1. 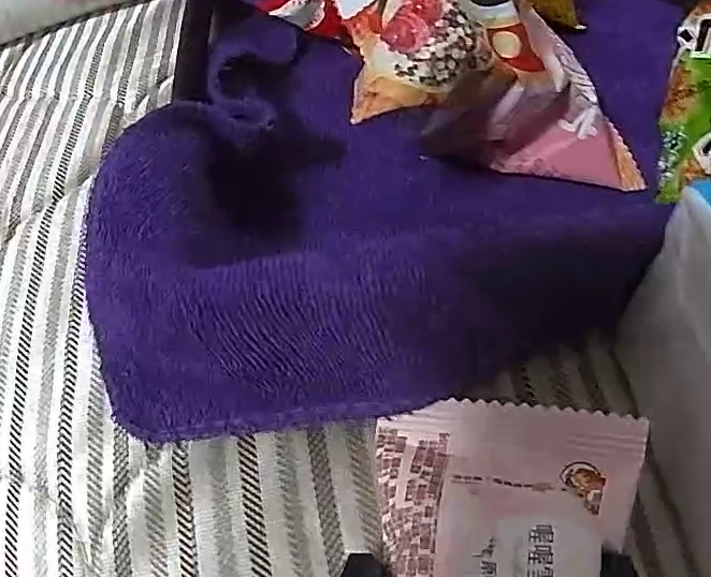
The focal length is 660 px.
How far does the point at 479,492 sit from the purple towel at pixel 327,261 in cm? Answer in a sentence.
It comes to 5.0 centimeters.
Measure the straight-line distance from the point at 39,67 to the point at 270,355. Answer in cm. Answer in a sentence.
It's about 21.7 centimeters.
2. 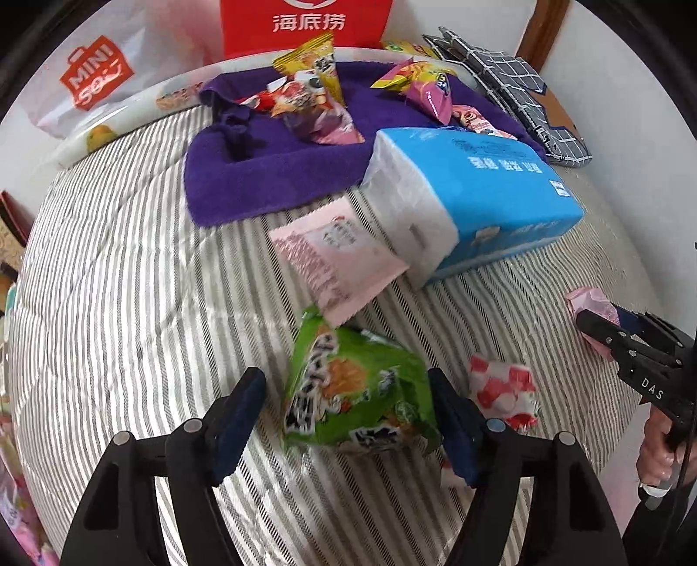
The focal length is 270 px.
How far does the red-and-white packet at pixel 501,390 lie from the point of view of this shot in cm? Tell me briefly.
Close to 11.6 centimeters.
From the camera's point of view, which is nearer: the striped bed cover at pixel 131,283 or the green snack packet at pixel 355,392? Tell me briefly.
The green snack packet.
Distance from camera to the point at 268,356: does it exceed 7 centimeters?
yes
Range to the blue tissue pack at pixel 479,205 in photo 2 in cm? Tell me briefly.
Roughly 11.2 centimeters from the viewpoint.
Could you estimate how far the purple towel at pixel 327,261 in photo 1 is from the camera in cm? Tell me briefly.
12.1 centimeters.
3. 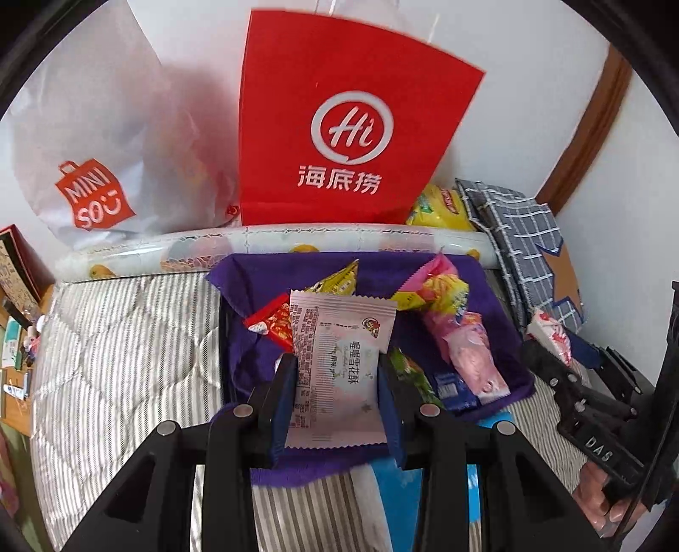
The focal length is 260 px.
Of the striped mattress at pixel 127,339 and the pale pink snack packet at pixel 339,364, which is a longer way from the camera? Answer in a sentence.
My answer is the striped mattress.
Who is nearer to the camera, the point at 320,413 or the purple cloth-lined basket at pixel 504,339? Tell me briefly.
The point at 320,413.
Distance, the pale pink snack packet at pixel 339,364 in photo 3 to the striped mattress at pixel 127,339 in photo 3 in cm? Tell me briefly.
approx 24.4 centimeters
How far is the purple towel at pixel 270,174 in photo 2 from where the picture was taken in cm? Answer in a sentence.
I'd estimate 14.2 centimeters.
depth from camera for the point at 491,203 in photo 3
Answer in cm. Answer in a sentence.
I'd say 33.0 centimeters.
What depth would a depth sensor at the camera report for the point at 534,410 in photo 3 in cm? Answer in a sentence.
I'd say 25.9 centimeters.
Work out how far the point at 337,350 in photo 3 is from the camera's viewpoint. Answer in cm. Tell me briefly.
Close to 11.2 centimeters.
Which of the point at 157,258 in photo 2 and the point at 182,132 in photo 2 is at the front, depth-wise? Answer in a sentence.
That's the point at 157,258 in photo 2.
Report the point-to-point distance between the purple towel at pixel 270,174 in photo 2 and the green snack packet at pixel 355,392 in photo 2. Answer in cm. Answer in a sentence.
It's about 12.8 centimeters.
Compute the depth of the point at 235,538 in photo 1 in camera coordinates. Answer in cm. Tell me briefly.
Estimated at 13.1 centimeters.
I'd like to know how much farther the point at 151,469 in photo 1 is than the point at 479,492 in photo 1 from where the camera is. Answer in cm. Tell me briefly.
Roughly 3.0 centimeters farther from the camera.
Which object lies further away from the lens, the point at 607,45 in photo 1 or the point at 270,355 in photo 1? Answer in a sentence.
That's the point at 607,45 in photo 1.
